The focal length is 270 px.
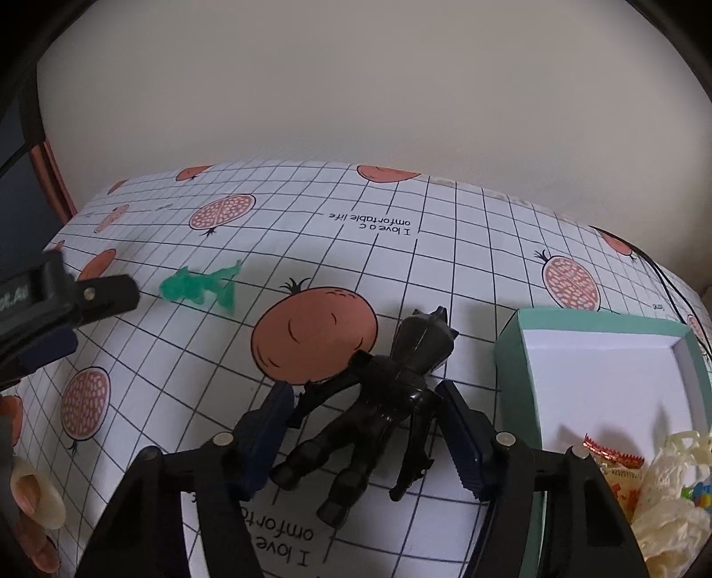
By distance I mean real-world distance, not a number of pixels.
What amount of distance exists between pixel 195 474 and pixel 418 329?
0.328 feet

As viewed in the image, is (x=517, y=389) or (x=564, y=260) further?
(x=564, y=260)

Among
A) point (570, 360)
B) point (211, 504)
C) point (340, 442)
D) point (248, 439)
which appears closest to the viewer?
point (211, 504)

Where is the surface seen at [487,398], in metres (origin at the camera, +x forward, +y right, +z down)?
(0.123, 0.064, 0.043)

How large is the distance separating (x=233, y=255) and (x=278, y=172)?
5.88 inches

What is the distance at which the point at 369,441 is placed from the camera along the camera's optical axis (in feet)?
0.31

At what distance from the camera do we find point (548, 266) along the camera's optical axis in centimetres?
18.3

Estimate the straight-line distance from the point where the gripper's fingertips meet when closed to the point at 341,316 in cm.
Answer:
4.4

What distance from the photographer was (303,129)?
0.28 meters

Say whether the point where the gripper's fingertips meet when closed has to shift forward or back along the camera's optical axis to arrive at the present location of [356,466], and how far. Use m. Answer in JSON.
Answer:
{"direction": "back", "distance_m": 0.040}

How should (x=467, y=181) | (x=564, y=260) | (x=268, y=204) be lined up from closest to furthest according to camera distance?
(x=564, y=260) → (x=268, y=204) → (x=467, y=181)

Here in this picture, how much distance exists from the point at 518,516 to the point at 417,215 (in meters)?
0.22

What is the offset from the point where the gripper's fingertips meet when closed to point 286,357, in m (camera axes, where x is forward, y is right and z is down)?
(0.010, -0.040, -0.013)

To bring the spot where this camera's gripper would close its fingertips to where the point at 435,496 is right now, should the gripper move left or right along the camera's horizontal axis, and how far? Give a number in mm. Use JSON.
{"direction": "right", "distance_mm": 31}

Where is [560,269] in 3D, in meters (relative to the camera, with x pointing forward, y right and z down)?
(0.181, 0.165, -0.036)

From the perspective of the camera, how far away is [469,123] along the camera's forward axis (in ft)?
0.73

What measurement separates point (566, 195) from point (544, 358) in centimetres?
23.6

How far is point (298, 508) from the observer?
93 millimetres

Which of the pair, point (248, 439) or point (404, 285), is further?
point (404, 285)

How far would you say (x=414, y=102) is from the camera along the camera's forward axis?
225mm

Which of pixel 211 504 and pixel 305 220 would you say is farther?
pixel 305 220

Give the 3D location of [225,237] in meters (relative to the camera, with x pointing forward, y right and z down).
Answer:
(0.206, -0.114, -0.064)

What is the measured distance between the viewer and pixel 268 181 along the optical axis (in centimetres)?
26.7

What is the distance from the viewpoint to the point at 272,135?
0.30m

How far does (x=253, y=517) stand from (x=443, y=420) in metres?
0.09

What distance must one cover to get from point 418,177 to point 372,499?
0.28 metres

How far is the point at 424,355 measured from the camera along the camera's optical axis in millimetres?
113
